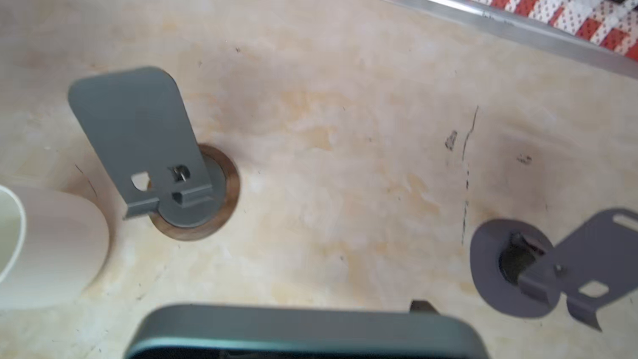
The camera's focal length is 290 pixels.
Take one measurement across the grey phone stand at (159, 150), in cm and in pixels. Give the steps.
Physical size ≈ 15.5 cm
Edge pixels: (120, 72), (202, 237)
Size in pixels = sqrt((202 - 120)^2 + (237 - 72)^2) = 184 px
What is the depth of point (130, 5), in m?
0.367
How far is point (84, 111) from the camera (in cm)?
18.5
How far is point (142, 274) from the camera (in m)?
0.273
